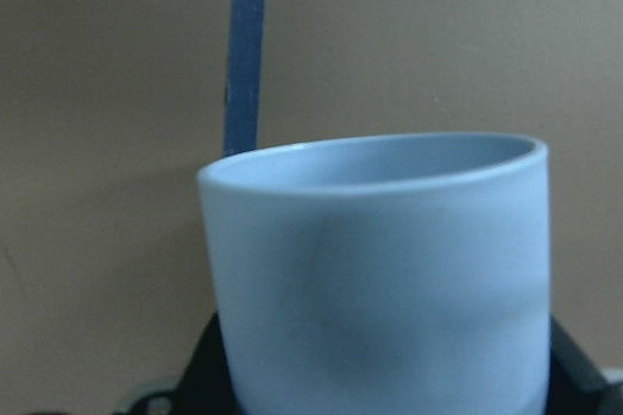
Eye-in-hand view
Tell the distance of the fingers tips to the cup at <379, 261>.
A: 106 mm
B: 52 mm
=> B: 52 mm
